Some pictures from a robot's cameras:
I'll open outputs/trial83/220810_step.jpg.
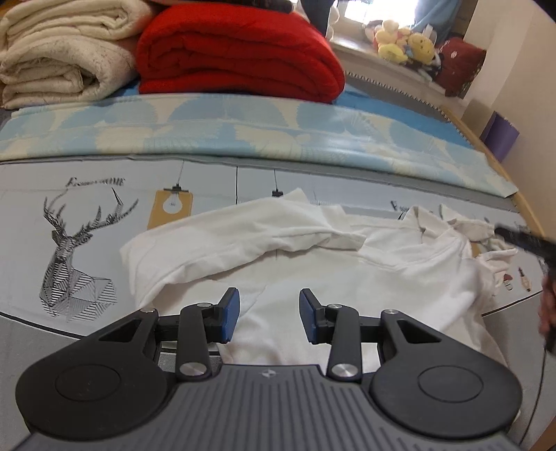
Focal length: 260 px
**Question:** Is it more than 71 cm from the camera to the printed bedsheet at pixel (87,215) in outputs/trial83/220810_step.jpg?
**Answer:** No

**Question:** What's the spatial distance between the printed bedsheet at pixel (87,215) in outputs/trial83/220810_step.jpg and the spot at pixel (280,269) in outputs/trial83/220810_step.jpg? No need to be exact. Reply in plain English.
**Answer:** roughly 30 cm

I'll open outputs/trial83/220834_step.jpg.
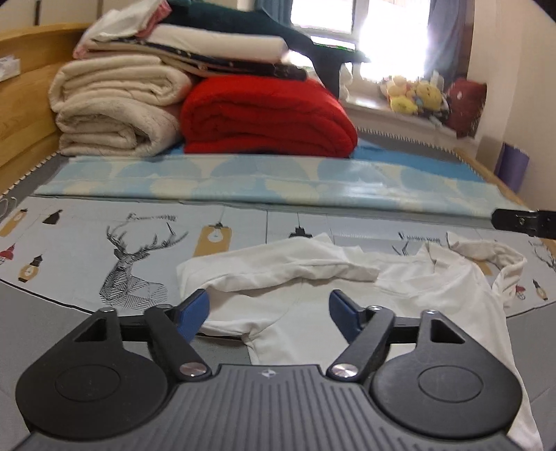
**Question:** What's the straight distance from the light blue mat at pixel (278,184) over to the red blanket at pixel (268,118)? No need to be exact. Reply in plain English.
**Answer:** It comes to 23 cm.

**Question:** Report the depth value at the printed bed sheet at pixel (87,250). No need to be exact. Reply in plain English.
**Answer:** The depth is 43 cm.

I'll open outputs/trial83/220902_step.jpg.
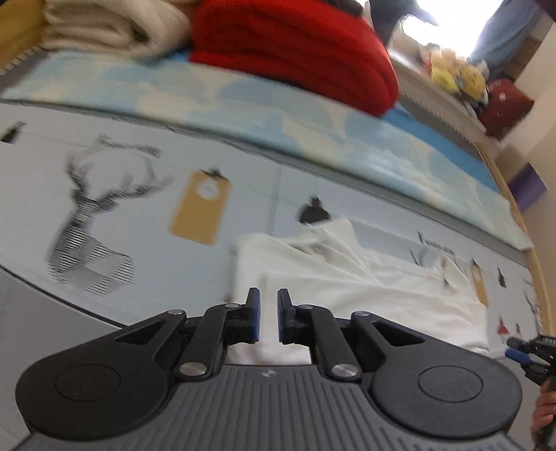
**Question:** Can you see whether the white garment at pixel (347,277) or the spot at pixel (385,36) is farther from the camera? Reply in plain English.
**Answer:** The spot at pixel (385,36) is the farther one.

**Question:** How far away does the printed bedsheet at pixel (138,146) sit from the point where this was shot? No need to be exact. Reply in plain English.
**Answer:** Around 36 cm.

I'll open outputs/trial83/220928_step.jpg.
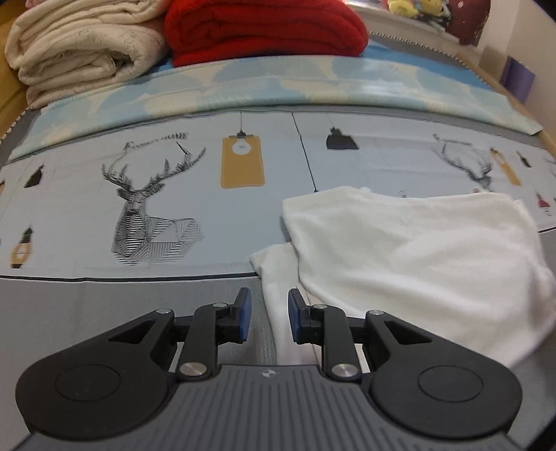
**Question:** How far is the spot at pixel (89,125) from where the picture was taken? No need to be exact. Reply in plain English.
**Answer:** The spot at pixel (89,125) sits about 43 cm away.

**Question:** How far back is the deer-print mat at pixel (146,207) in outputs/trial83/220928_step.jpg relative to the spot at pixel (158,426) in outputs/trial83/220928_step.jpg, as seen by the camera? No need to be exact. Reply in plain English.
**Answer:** Roughly 28 cm farther from the camera.

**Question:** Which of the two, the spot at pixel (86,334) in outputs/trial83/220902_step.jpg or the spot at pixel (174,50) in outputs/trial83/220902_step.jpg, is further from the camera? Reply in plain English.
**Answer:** That's the spot at pixel (174,50) in outputs/trial83/220902_step.jpg.

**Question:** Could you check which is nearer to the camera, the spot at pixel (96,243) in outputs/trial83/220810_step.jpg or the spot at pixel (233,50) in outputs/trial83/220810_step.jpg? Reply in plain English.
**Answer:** It looks like the spot at pixel (96,243) in outputs/trial83/220810_step.jpg is nearer.

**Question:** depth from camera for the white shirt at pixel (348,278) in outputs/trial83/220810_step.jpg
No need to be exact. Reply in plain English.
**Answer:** 35 cm or so.

